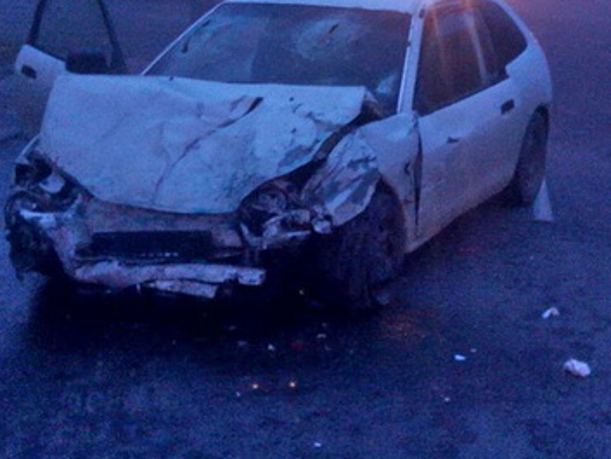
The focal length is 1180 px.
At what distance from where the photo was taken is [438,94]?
6.78 metres

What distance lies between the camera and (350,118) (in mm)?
5840

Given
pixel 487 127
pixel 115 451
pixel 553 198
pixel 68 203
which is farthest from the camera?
pixel 553 198

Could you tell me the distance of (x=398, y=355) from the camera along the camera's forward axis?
18.2 feet

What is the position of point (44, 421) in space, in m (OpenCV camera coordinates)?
(-1.05, 0.77, 4.83)

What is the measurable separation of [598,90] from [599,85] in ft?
1.81

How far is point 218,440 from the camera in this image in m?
4.66

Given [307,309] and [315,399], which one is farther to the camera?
[307,309]

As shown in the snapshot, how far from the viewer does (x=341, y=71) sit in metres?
6.73

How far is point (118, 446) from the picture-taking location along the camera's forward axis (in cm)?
461

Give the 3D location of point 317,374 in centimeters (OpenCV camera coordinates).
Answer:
(6, 64, 529)

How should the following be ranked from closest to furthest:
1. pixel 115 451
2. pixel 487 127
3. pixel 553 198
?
pixel 115 451 < pixel 487 127 < pixel 553 198

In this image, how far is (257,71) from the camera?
6.86m

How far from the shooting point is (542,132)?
8.65 metres

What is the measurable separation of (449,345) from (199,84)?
6.54 ft

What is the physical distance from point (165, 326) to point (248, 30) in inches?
86.4

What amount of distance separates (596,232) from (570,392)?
2.85 meters

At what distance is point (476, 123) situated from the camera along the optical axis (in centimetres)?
701

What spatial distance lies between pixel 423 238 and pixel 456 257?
816mm

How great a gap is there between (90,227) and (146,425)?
1169 mm

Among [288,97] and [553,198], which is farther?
[553,198]

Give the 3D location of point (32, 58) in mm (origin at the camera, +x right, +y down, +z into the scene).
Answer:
(-1864, -1172, 8099)
